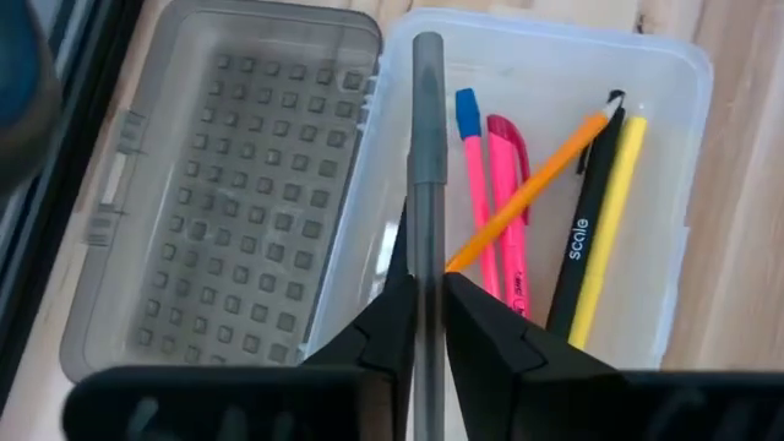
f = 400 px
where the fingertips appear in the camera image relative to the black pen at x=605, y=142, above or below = below
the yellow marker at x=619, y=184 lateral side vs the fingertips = right
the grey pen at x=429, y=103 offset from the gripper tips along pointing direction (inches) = 0.5
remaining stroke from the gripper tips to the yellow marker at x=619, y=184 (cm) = 7.3
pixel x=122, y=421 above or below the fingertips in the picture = below
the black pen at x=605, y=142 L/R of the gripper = right
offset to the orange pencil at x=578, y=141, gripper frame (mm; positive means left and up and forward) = [-69, 31, 77]
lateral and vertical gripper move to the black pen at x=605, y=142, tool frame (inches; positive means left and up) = [-3.3, 1.2]
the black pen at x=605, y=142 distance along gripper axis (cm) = 8.2
